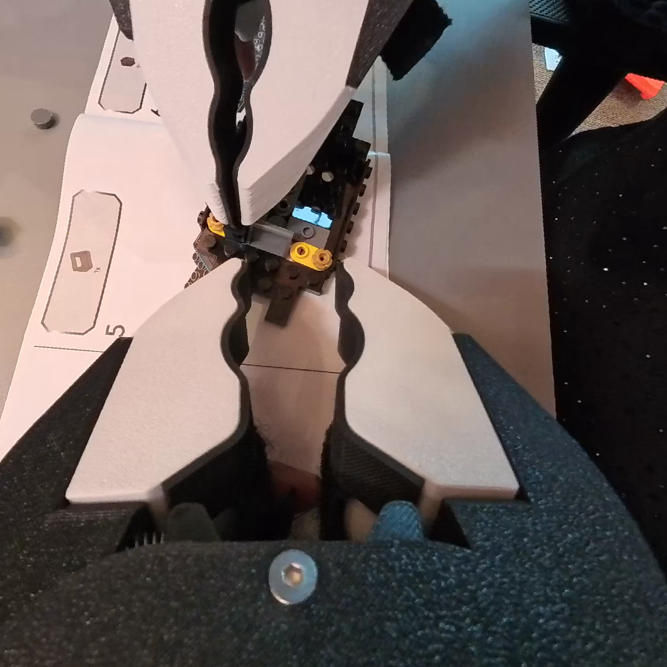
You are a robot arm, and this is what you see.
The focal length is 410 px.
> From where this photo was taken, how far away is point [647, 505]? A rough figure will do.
6 inches
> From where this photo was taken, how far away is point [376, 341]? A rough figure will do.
4 inches
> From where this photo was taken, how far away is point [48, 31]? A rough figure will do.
6 inches
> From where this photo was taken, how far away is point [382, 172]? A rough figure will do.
7 inches
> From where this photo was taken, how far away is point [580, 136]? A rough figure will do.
10 inches
